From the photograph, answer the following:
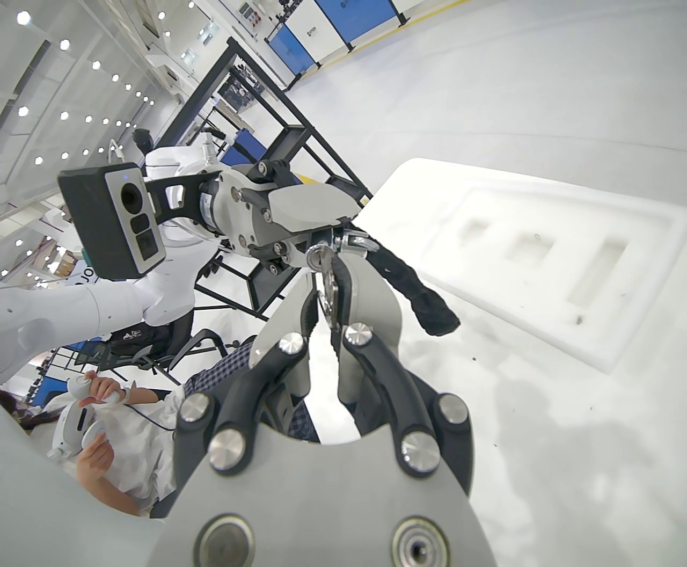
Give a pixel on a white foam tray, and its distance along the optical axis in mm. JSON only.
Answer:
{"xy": [536, 253], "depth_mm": 345}

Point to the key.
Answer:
(328,294)

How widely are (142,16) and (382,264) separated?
292.54 inches

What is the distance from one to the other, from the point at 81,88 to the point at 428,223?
703.1 centimetres

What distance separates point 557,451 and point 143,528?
499 millimetres

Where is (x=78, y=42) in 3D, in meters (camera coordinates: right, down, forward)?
(-4.257, -3.760, 3.683)

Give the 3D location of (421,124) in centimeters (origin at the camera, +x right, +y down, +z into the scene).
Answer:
(61.8, -105.3, 182.7)

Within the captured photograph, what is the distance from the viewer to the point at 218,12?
365.9 cm

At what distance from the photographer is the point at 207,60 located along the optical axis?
16.361ft

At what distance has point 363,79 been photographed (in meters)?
3.088

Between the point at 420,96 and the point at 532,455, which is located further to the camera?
the point at 420,96

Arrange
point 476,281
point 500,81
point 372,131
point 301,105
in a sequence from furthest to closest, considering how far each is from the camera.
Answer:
point 301,105 > point 372,131 > point 500,81 > point 476,281

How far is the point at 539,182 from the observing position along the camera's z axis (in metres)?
0.381

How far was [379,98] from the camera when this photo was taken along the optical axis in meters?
2.508

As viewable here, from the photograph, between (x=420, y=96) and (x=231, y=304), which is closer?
(x=231, y=304)

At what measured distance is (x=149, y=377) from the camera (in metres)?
2.230

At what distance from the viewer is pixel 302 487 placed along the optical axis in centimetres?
5.3

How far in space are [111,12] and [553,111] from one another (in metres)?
6.717

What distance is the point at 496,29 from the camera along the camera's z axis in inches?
70.85
